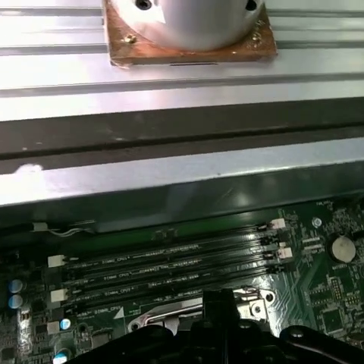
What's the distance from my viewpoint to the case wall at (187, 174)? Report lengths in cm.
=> 7.0 centimeters
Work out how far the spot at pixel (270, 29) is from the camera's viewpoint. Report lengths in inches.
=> 11.5 inches
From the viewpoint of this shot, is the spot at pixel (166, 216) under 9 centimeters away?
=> No
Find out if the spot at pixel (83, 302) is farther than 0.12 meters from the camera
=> Yes
